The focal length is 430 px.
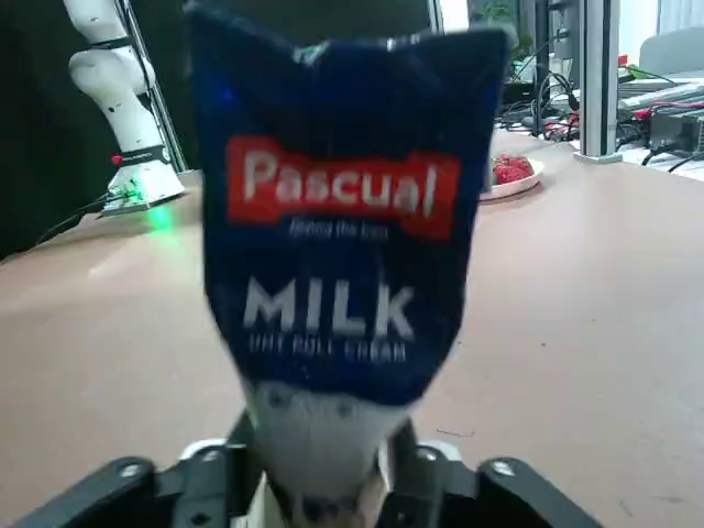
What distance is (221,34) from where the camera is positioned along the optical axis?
6.4cm

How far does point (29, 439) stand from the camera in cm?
30.6

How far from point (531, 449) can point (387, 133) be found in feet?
0.670

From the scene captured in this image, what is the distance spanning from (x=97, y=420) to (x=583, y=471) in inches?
12.46

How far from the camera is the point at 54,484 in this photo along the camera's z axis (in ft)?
0.850

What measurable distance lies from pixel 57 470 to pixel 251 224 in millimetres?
294

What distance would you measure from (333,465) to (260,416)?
0.020 meters

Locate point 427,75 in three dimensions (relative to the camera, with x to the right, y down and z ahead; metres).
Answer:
(0.011, -0.029, 0.065)

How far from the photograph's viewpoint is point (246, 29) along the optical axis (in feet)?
0.210

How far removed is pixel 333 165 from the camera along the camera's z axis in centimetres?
7.1

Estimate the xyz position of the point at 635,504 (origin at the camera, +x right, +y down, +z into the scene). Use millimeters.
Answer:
(119, 101, 179)

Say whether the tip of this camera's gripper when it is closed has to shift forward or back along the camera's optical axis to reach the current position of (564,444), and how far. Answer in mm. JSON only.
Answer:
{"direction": "forward", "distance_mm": 57}

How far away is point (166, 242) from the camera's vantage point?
0.758 metres

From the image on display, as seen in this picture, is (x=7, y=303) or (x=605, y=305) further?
(x=7, y=303)

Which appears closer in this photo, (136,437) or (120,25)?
(136,437)

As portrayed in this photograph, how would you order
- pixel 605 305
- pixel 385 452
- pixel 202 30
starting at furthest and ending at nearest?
pixel 605 305, pixel 385 452, pixel 202 30

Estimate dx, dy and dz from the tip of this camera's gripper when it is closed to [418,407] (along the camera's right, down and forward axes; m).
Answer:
(0.048, 0.032, 0.103)

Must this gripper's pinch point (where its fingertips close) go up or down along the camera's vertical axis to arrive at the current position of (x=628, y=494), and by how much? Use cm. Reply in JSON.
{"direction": "down", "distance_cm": 4.5}

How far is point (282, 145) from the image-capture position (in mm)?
70

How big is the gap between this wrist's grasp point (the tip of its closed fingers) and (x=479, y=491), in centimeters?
6.8

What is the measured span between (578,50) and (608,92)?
0.084 meters

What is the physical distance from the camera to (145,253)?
2.348 ft

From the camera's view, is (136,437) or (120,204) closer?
(136,437)

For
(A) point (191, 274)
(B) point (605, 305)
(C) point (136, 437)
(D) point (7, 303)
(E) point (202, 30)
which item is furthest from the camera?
(D) point (7, 303)

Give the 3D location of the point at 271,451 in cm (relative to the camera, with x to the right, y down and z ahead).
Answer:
(-1.9, 4.3, 9.8)

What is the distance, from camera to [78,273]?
0.685 m

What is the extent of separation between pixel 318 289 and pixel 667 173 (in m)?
0.657
